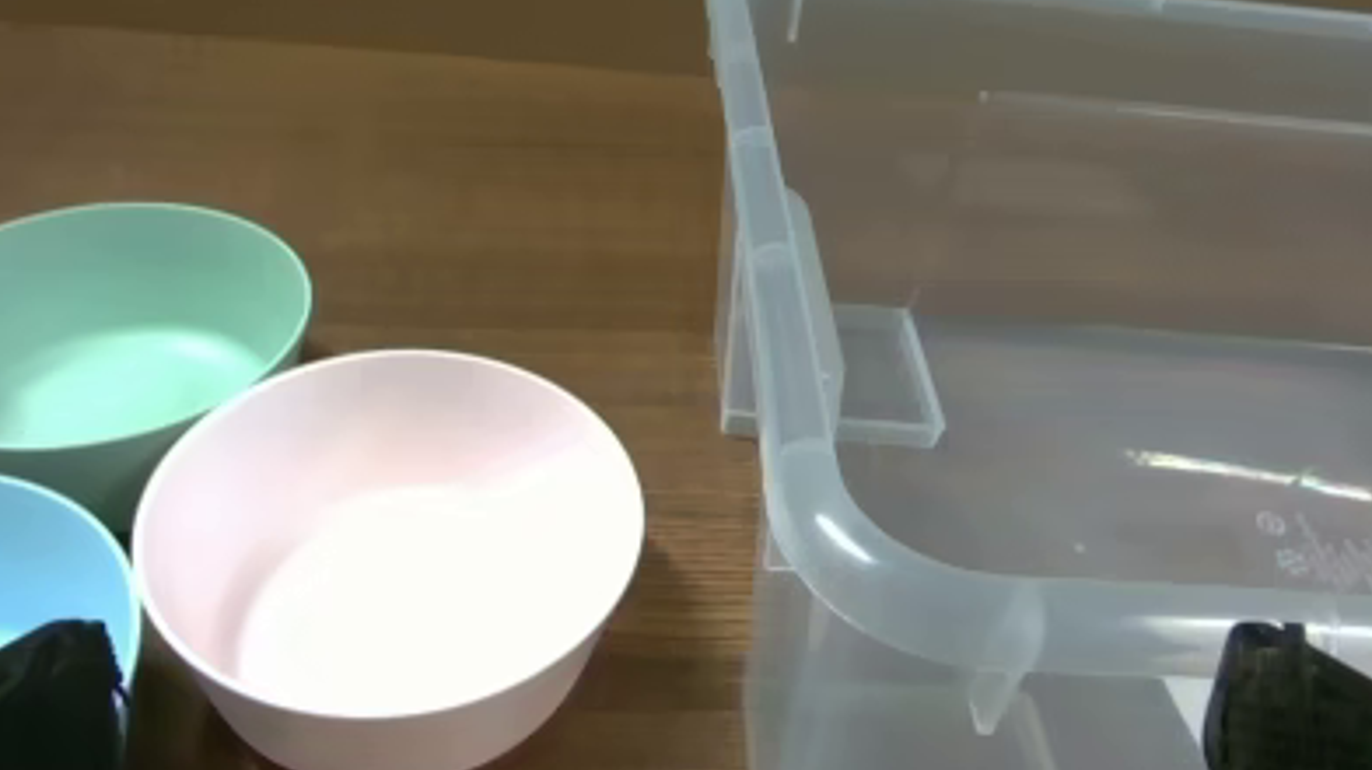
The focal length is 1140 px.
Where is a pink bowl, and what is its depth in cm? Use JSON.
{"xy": [393, 516], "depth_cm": 32.2}
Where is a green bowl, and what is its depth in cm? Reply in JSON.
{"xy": [103, 313], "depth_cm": 37.5}
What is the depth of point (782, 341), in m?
0.193
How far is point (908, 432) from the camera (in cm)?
38.1
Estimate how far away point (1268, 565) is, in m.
0.346
